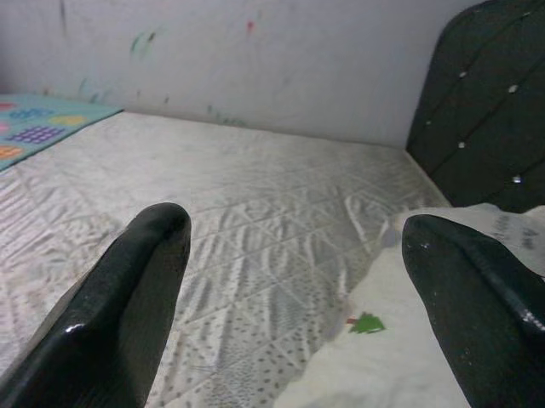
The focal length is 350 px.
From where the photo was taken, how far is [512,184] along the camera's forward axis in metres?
0.755

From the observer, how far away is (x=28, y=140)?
40.91 inches

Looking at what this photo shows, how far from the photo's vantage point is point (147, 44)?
1.307 metres

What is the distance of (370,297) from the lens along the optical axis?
1.531ft

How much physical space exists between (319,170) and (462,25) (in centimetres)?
62.3

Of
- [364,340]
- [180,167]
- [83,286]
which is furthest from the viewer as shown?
[180,167]

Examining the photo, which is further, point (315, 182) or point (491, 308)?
point (315, 182)

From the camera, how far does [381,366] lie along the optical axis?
366mm

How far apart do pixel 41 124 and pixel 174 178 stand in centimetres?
58.8

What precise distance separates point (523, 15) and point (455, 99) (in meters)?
0.261

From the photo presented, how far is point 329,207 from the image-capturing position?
0.898m

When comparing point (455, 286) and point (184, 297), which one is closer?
point (455, 286)

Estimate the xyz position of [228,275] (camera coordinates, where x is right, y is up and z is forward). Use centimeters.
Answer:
(-8.5, -13.0, 62.7)

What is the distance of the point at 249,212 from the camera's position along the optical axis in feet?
2.728

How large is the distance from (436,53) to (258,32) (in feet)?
2.081

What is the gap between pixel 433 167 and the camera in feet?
3.666

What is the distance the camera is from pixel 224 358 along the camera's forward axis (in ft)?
1.574

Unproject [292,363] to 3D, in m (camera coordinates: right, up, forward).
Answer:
(0.023, -0.225, 0.488)

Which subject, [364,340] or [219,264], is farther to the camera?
[219,264]

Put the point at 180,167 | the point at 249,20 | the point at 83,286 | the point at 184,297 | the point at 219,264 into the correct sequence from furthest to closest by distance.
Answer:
the point at 249,20
the point at 180,167
the point at 219,264
the point at 184,297
the point at 83,286

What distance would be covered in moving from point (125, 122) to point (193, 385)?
1096 mm

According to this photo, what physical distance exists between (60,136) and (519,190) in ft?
4.141

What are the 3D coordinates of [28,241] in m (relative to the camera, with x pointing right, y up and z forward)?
(-0.464, -0.072, 0.647)
